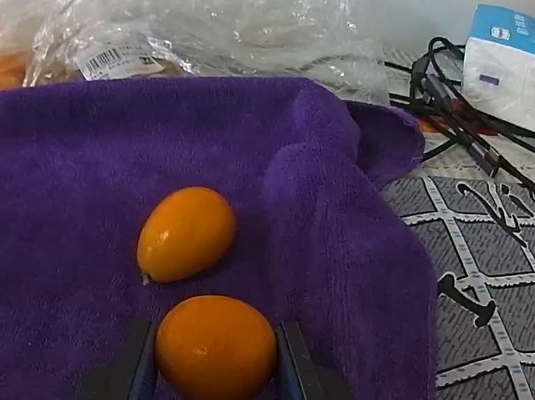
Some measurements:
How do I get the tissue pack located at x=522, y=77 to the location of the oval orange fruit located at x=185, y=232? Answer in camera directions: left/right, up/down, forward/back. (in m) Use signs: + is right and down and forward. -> (-0.222, 0.104, -0.070)
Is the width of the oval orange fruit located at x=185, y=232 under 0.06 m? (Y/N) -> Y.
